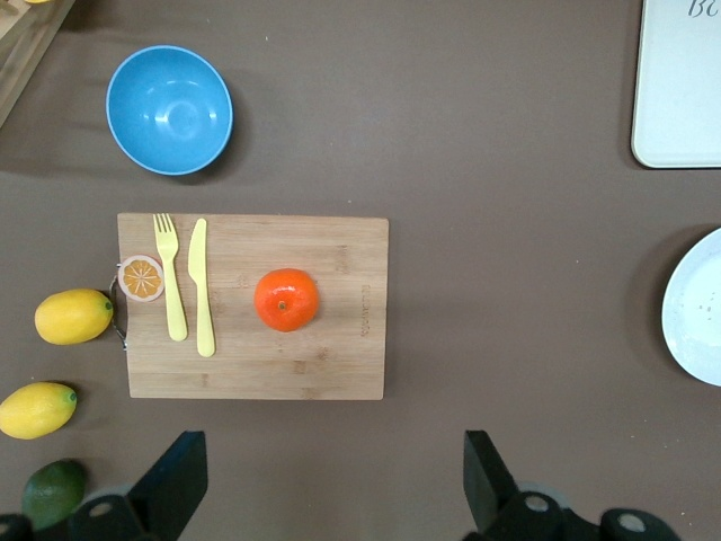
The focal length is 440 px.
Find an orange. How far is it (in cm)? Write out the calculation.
Pixel: (286, 299)
Opposite edges: (258, 313), (315, 284)
Span in pixels = √((315 - 258)² + (313 - 284)²) = 64 px
Actual span ≈ 7.2 cm
Distance = focal length × actual span / span in pixels = 440 × 7.2 / 64 = 49.5 cm
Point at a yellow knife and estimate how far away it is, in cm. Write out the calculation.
Pixel: (196, 254)
Opposite edges: (196, 222), (204, 356)
Span in pixels = √((204 - 196)² + (356 - 222)²) = 134 px
Actual span ≈ 16.8 cm
Distance = focal length × actual span / span in pixels = 440 × 16.8 / 134 = 55.2 cm
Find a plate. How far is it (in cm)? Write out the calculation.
Pixel: (692, 299)
Opposite edges: (691, 249), (691, 374)
Span in pixels = 374 - 249 = 125 px
Actual span ≈ 16.9 cm
Distance = focal length × actual span / span in pixels = 440 × 16.9 / 125 = 59.5 cm
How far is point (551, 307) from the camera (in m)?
0.579
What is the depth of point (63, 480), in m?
0.547
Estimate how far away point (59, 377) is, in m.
0.565
